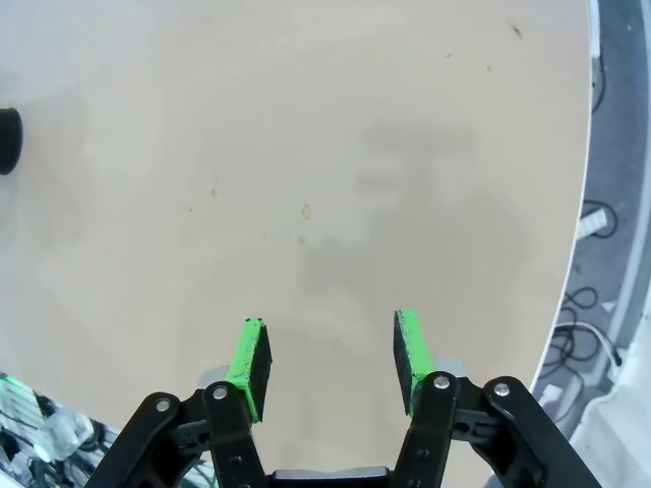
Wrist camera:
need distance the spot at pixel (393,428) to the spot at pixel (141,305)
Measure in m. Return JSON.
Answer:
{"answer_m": 0.268}
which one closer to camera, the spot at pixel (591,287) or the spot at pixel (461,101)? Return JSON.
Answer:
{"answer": "spot at pixel (461,101)"}
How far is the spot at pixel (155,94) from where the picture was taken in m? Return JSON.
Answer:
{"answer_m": 0.275}
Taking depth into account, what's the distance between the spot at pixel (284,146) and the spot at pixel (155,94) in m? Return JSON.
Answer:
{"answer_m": 0.129}
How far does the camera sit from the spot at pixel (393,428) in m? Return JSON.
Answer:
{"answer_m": 0.320}
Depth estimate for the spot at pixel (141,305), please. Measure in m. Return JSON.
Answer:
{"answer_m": 0.319}
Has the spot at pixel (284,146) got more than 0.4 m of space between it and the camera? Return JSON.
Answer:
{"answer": false}
